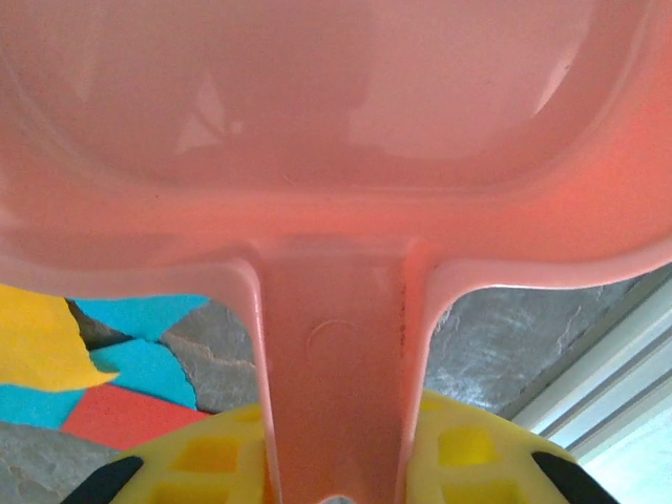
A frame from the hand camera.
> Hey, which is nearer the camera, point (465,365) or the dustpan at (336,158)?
The dustpan at (336,158)
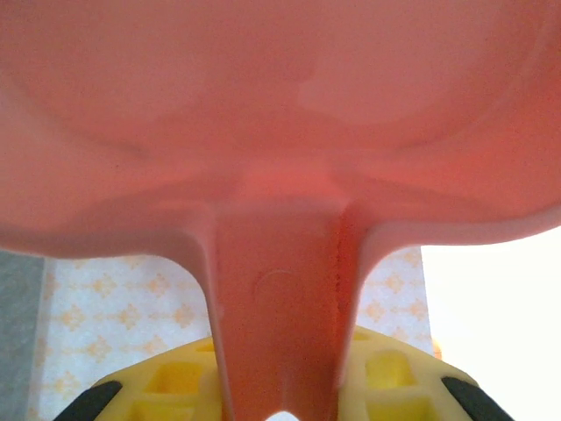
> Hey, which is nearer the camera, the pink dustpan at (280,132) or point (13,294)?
The pink dustpan at (280,132)
